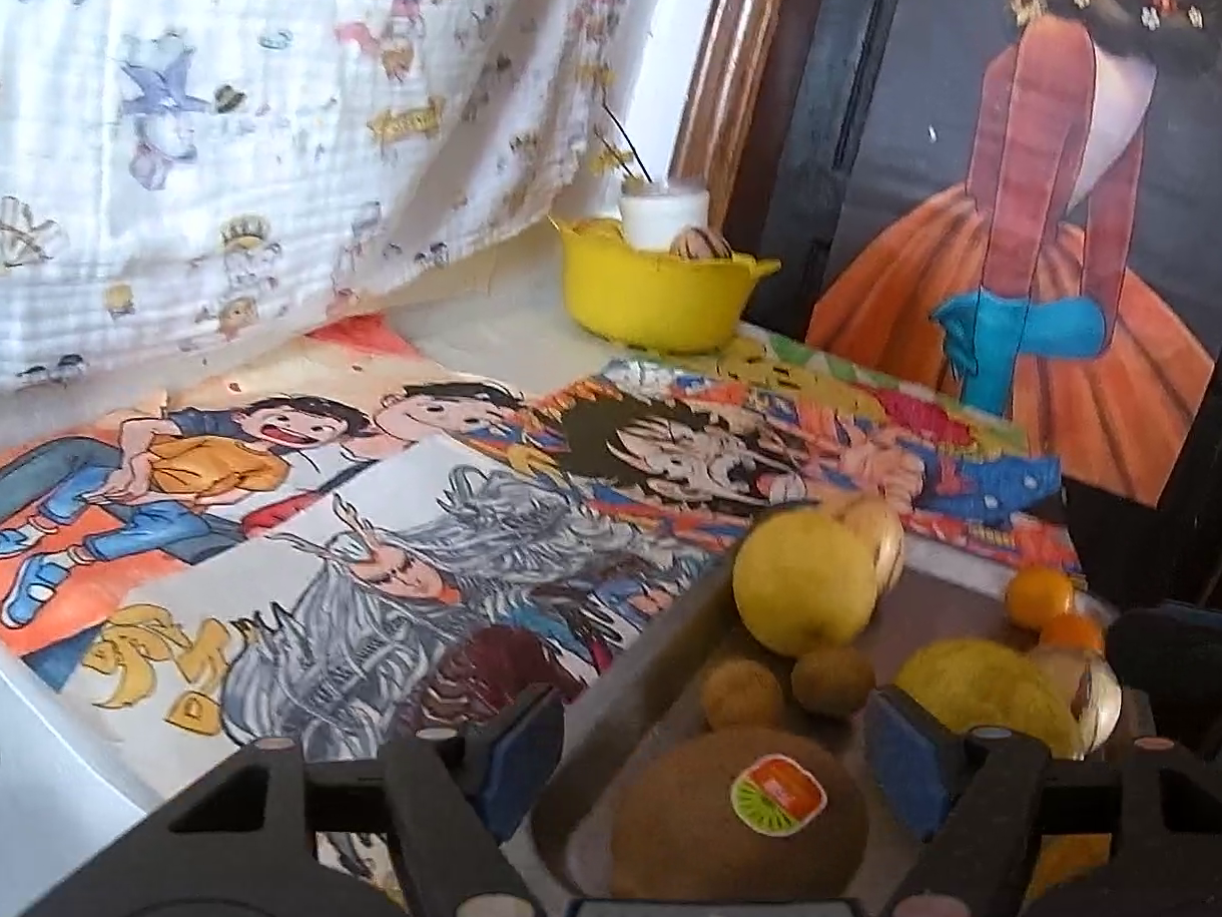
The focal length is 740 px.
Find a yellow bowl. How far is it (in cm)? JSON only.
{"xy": [643, 300], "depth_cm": 62.2}
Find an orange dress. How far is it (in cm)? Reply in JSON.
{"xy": [1116, 413], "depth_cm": 96.1}
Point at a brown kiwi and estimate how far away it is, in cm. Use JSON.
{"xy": [682, 838], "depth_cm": 14.8}
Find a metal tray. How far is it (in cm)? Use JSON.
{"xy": [637, 711], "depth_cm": 22.9}
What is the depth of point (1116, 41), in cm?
75.8
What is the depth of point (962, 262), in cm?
93.5
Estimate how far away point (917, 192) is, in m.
0.913
